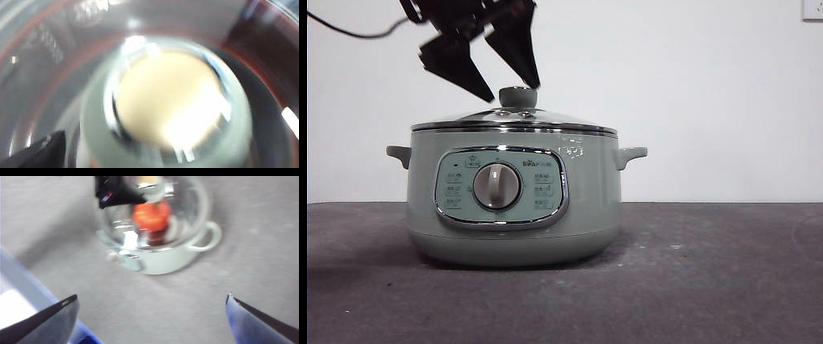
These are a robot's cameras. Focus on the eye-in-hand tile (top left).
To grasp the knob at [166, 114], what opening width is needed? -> about 0.039 m
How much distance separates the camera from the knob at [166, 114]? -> about 0.136 m
